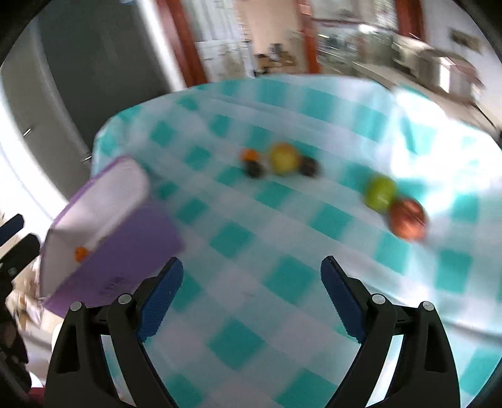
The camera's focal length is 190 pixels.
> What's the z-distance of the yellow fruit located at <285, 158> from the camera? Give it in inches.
~13.2 inches
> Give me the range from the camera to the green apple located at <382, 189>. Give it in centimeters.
~24.3 centimeters
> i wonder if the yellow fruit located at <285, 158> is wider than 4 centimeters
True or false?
True
